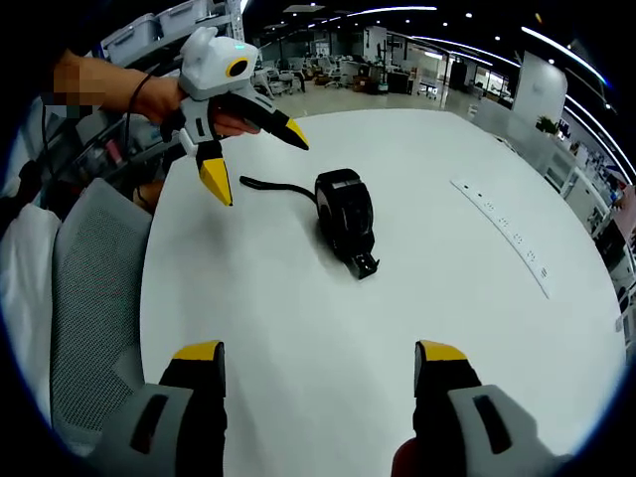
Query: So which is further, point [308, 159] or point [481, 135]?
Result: Point [481, 135] is the farther one.
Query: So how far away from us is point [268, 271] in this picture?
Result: Close to 9.6 inches.
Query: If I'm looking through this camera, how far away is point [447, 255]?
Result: That's 9.8 inches.
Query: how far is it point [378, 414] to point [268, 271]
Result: The distance is about 7.8 inches.
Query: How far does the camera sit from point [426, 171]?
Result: Point [426, 171] sits about 14.5 inches away.
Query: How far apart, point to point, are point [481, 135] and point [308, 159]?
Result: Close to 28.9 inches.
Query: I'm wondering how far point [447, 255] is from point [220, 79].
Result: That's roughly 13.6 inches.
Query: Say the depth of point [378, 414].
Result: Maybe 5.7 inches.
